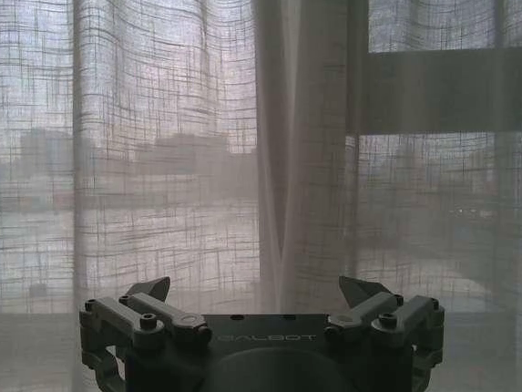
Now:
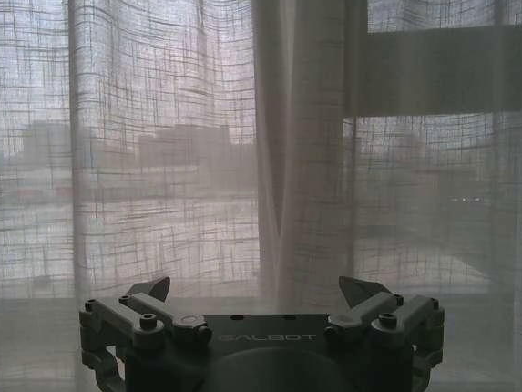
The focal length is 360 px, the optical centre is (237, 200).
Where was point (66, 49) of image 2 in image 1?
[70, 68]
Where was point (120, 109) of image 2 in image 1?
[124, 130]
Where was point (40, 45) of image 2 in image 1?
[44, 64]
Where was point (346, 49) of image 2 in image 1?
[348, 71]
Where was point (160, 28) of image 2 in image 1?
[164, 48]
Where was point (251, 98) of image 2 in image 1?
[254, 118]
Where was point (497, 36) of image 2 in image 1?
[496, 60]
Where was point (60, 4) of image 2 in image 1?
[65, 23]
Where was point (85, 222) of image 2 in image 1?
[85, 240]
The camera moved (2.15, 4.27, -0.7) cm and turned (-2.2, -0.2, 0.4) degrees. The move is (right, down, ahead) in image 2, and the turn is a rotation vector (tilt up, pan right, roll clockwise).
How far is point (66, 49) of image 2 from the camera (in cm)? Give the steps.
Same point in image 1: (70, 68)
Lens distortion: small
With the camera's turn undone = (70, 68) rotated by (2.2, 0.2, -0.4) degrees = (68, 54)
Shift in y = 54 − 49 = 5 px, too small to triangulate
Estimated depth ≈ 294.8 cm
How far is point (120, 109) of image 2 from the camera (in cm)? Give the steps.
Same point in image 1: (124, 130)
Lens distortion: small
With the camera's turn undone = (124, 130) rotated by (2.2, 0.2, -0.4) degrees = (124, 116)
Shift in y = 116 − 109 = 7 px, too small to triangulate
Estimated depth ≈ 291.4 cm
